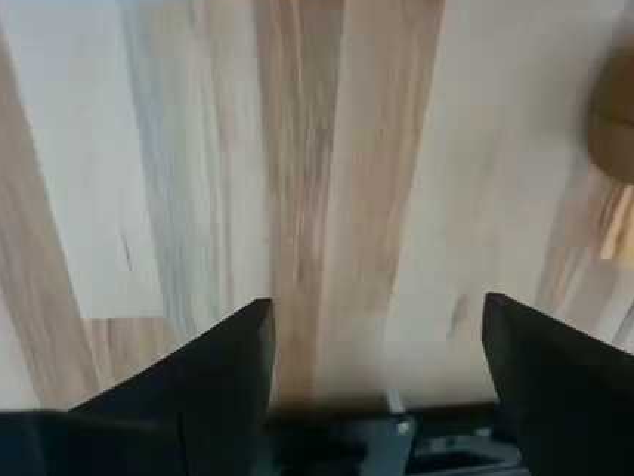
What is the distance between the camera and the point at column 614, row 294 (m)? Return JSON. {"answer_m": 0.317}
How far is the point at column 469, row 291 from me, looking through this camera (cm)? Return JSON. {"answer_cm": 29.5}
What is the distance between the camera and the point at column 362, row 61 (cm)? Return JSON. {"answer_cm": 20.9}
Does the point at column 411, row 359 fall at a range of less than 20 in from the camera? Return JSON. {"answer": true}
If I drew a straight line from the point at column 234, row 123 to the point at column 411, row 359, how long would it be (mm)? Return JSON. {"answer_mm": 198}
